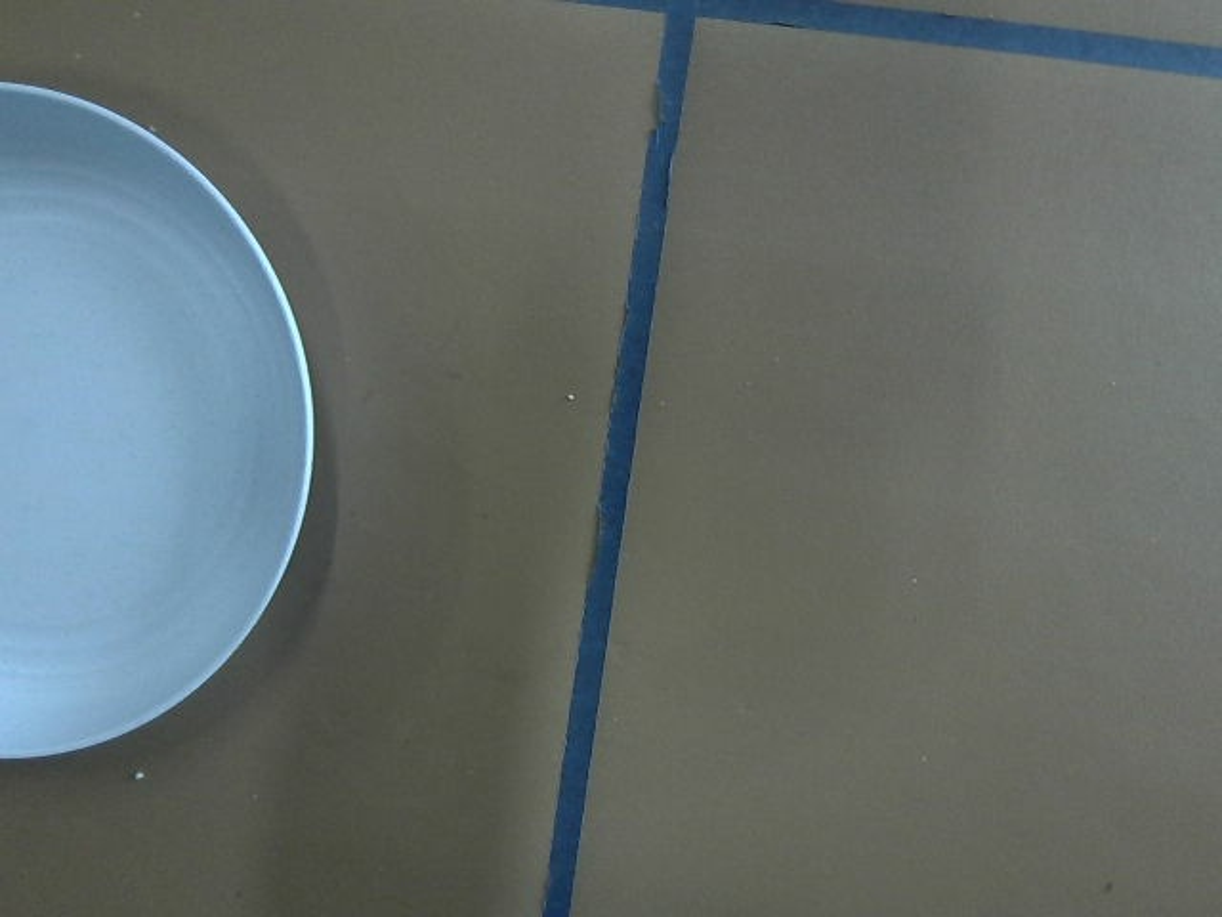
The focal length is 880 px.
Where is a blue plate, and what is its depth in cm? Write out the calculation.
Position in the image: (159, 421)
Endpoints: (156, 140), (156, 715)
Span in the image = 715 - 140 = 575 px
True span ~ 19.2 cm
Depth = focal length * true span / span in the image = 880 * 19.2 / 575 = 29.4 cm
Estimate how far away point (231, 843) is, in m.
0.327
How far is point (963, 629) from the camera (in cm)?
31.2
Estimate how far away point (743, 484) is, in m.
0.313
